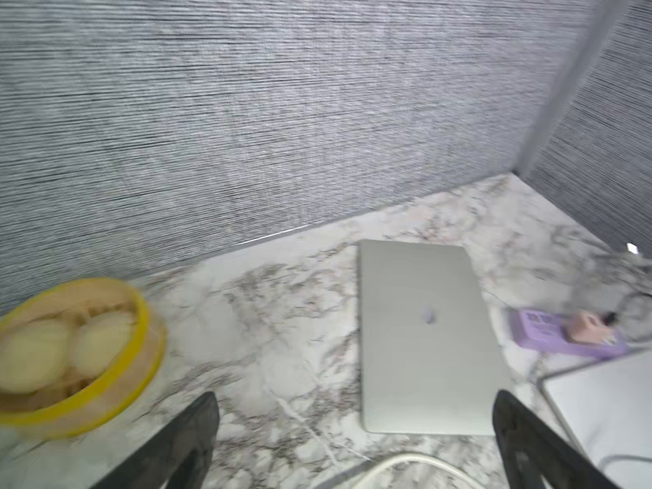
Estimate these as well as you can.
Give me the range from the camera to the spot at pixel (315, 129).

Somewhere near 464 mm.

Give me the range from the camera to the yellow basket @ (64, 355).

Somewhere near 321 mm.

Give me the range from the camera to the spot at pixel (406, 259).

Somewhere near 485 mm.

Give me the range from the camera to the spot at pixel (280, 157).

Somewhere near 470 mm.

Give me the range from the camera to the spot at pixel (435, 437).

Somewhere near 322 mm.

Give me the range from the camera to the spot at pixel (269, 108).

Somewhere near 413 mm.

